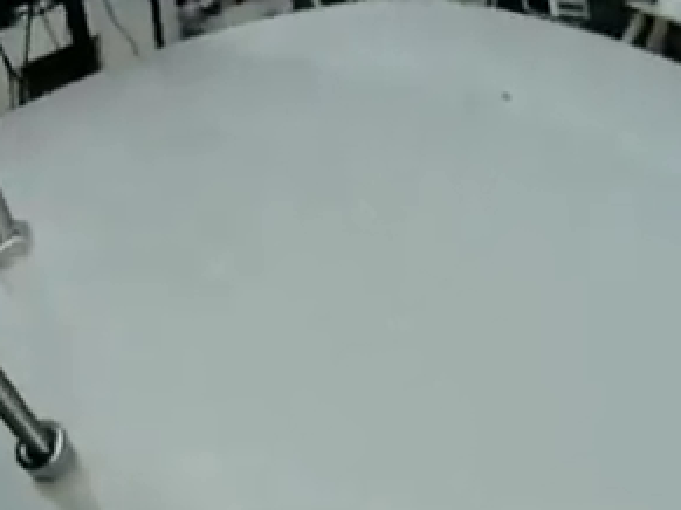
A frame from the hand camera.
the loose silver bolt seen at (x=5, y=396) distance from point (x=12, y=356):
8.1 centimetres.
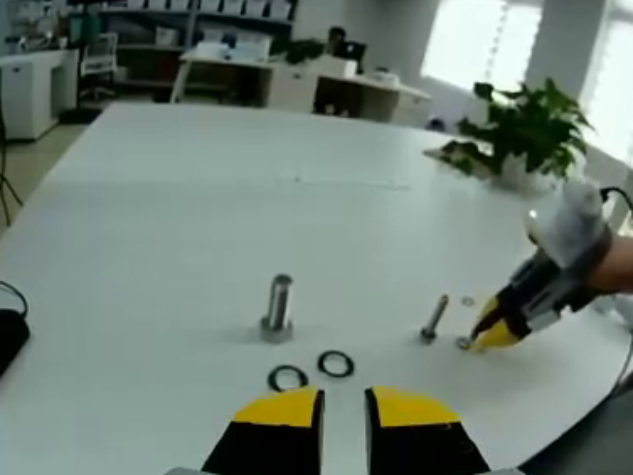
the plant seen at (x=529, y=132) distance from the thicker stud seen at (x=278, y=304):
84.9 centimetres.
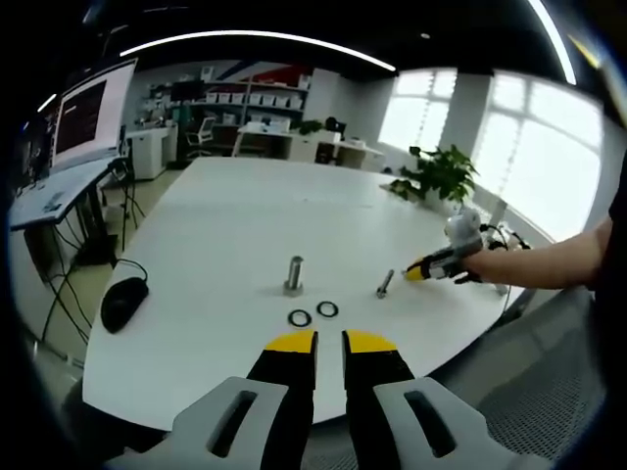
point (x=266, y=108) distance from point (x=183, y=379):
563.0 centimetres.
